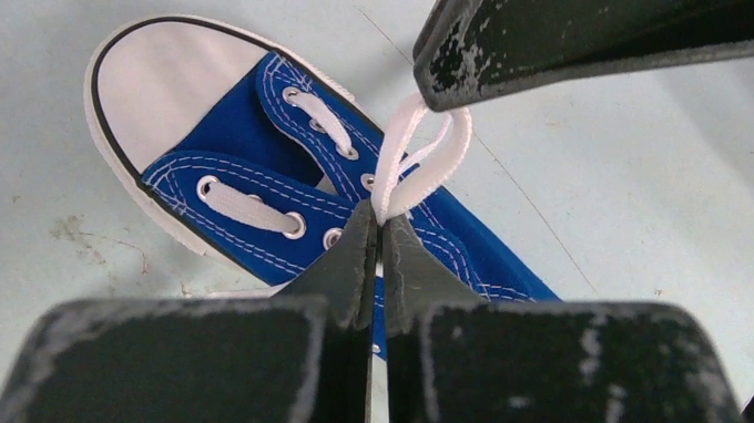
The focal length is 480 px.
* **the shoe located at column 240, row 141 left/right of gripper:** Left.
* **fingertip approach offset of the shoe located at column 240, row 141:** 0.04 meters.
